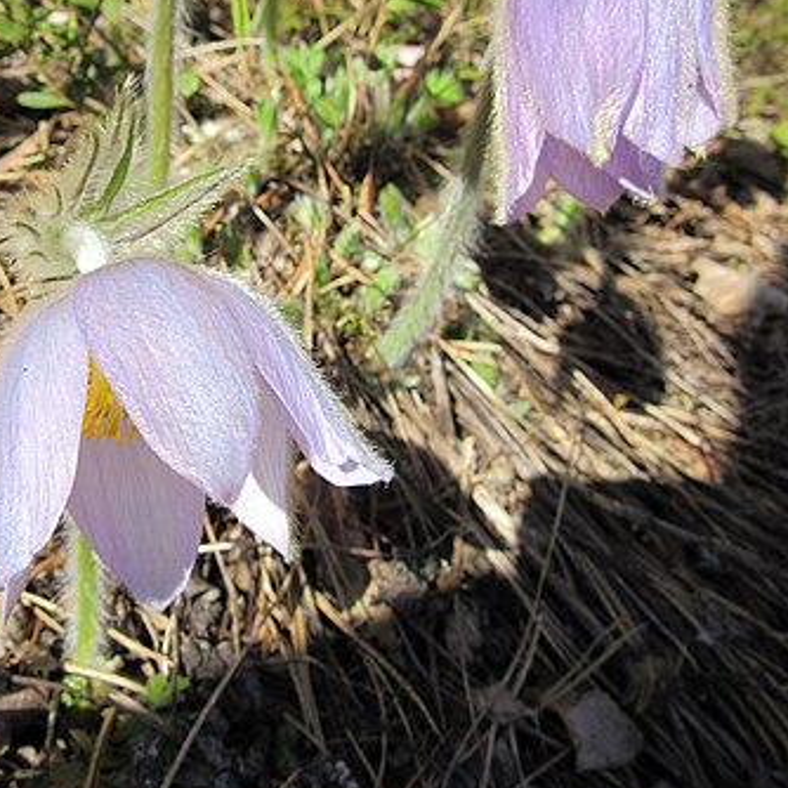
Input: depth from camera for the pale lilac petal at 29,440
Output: 14.7 cm
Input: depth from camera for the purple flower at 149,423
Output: 14.4 cm
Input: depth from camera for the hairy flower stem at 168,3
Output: 21.5 cm
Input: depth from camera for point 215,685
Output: 21.0 cm
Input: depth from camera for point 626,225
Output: 32.3 cm
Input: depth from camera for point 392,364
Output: 24.4 cm
